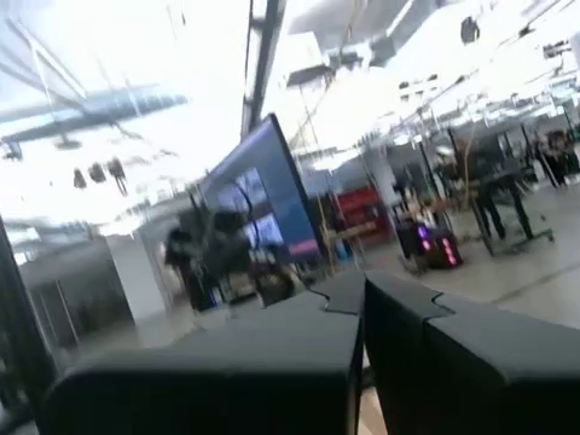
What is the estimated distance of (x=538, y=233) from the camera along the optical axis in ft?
15.616

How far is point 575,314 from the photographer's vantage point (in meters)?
2.639

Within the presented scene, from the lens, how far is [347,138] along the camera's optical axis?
208.28 inches

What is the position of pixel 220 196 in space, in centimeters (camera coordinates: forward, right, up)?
(146.0, -24.9, 7.7)

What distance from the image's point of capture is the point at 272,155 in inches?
44.45

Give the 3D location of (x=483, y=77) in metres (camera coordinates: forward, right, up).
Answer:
(5.182, 2.682, 1.932)

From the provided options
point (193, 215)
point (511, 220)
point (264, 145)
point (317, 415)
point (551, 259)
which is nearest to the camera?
point (317, 415)

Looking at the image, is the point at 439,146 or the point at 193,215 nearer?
the point at 193,215

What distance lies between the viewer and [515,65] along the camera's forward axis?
16.875 ft

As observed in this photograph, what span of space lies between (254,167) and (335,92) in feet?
14.048

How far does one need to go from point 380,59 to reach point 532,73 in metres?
2.191

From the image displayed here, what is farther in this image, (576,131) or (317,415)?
(576,131)

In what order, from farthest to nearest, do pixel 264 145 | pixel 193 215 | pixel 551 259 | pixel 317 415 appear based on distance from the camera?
1. pixel 551 259
2. pixel 264 145
3. pixel 193 215
4. pixel 317 415

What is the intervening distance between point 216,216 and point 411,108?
5.174 meters

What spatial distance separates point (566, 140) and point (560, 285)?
10.453 ft

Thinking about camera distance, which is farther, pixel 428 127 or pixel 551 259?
pixel 428 127

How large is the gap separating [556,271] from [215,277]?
388.1cm

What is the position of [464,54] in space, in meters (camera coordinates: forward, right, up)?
(5.104, 2.368, 2.205)

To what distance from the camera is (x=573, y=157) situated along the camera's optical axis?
5.322 meters

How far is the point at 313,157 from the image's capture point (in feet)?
17.389

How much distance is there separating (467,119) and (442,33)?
3.895 ft

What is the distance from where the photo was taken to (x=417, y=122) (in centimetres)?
531.0

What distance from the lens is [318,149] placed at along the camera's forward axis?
5.288 meters
